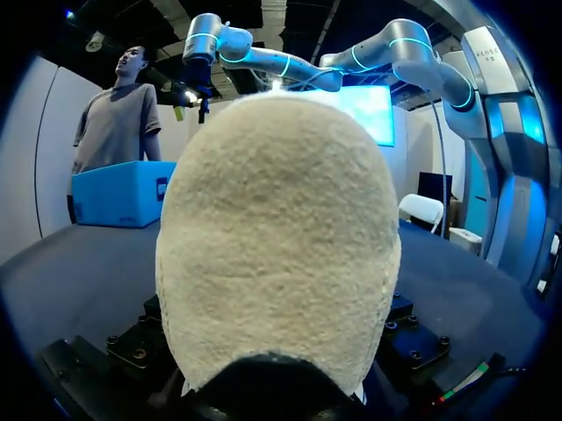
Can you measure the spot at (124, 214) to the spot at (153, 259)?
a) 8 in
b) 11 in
a
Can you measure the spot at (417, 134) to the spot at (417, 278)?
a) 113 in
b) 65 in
a
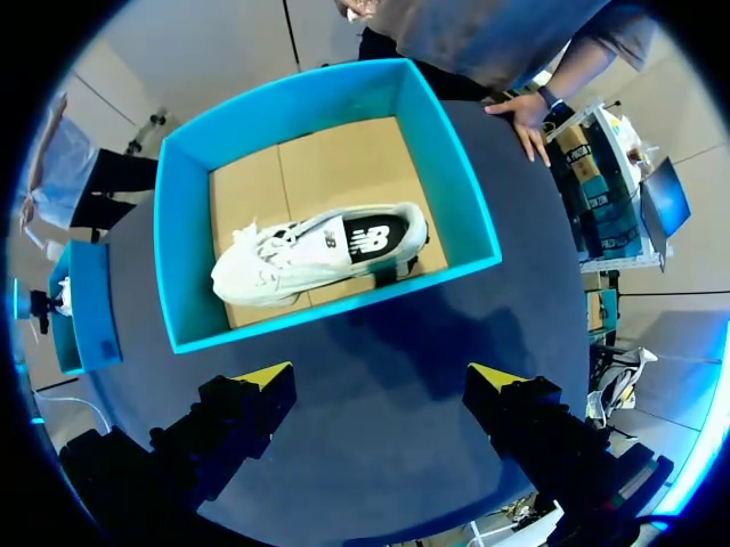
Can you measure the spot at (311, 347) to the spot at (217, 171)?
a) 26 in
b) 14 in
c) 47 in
b
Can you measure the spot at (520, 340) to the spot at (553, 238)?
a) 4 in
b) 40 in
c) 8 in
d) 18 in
c
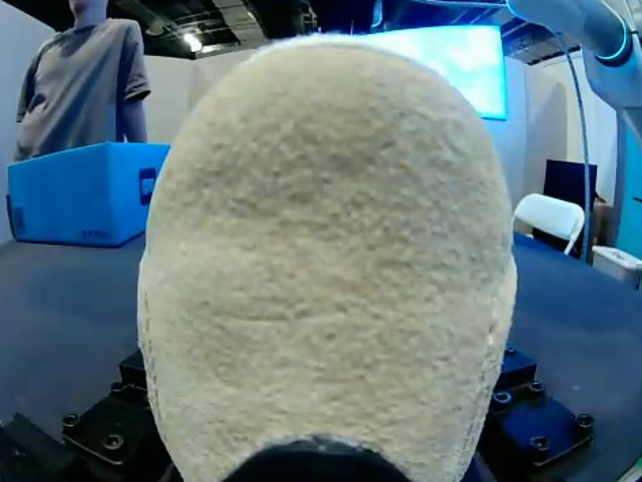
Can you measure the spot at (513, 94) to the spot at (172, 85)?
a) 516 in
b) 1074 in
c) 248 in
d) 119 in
d
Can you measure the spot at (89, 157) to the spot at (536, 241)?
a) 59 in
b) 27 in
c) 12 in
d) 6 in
b
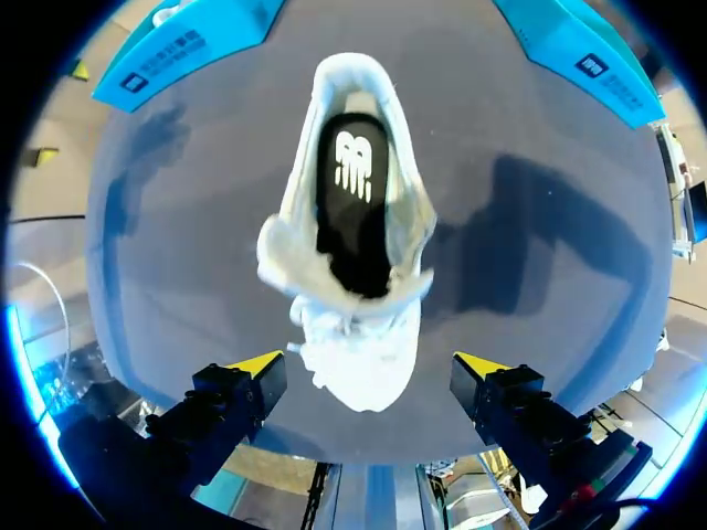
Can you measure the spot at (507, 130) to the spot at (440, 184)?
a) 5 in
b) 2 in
a
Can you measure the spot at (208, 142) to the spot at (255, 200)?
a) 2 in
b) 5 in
b
